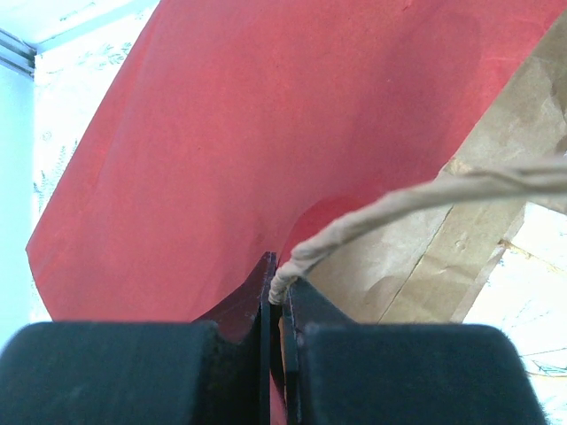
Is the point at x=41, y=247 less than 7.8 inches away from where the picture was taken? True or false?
false
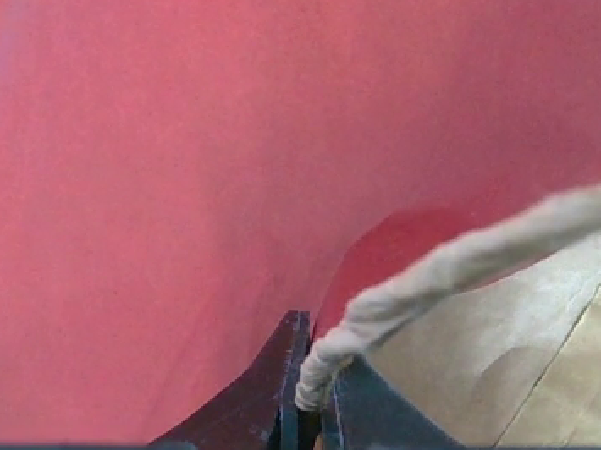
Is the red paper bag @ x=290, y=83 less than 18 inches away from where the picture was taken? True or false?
true
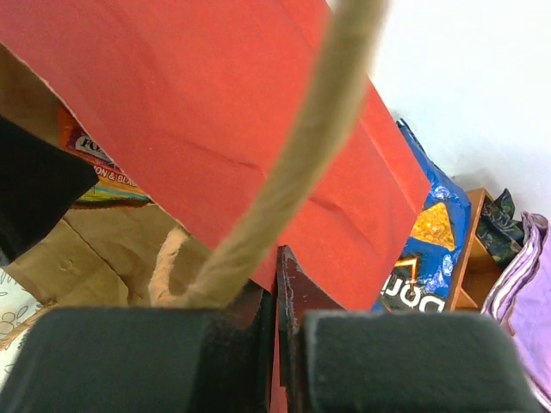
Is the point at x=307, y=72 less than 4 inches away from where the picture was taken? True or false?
false
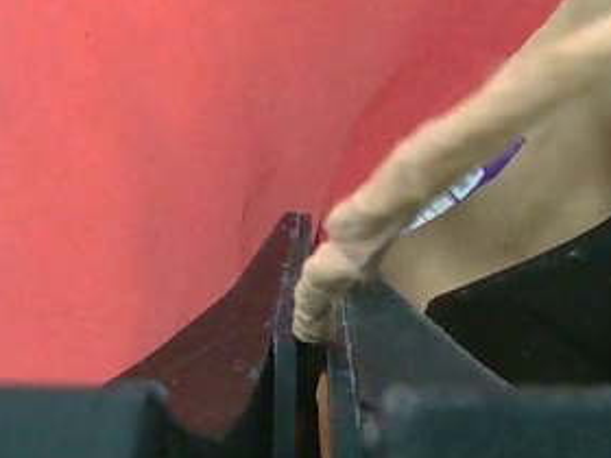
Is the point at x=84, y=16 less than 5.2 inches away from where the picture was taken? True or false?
false
